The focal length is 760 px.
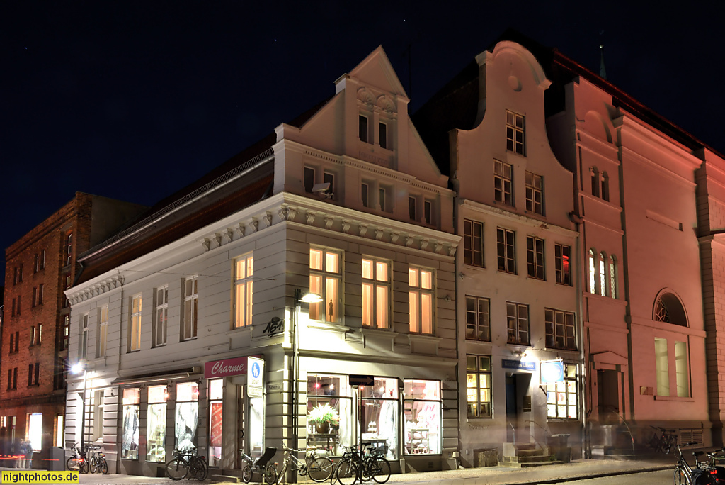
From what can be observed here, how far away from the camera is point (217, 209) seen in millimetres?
26719

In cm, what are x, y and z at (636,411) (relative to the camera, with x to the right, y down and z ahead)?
(1182, 729, 3297)

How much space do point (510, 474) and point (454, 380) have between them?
412 centimetres

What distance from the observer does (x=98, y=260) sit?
36812 millimetres

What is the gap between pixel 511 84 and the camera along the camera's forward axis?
31.6m

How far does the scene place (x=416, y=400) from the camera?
83.3ft

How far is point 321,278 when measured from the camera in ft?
76.7

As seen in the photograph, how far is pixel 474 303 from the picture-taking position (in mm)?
28016

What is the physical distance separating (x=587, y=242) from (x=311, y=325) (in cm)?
1529

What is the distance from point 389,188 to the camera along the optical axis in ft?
84.9

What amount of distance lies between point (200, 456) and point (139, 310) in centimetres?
811

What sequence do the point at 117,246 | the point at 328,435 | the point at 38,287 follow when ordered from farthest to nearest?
the point at 38,287 → the point at 117,246 → the point at 328,435

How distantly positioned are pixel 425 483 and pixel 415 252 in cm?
821

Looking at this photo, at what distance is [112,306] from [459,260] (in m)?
15.1

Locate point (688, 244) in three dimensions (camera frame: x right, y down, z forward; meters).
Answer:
(16.74, 0.13, 39.19)

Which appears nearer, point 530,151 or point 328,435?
point 328,435

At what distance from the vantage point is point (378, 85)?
2602cm

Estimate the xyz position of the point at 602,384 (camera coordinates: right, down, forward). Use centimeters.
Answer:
(1029, 607, 3266)

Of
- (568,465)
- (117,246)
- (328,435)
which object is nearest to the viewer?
(328,435)

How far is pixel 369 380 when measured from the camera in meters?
23.7

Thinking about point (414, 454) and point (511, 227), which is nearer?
point (414, 454)

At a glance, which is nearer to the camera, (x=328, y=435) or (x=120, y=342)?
(x=328, y=435)

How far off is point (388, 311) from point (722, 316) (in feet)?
75.2
